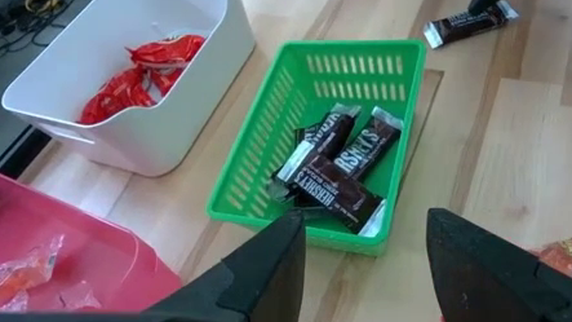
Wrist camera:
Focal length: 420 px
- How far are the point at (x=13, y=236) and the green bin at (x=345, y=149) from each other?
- 11.8 inches
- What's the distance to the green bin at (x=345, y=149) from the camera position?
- 11.9 inches
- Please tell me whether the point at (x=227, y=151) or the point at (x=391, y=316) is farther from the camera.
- The point at (x=227, y=151)
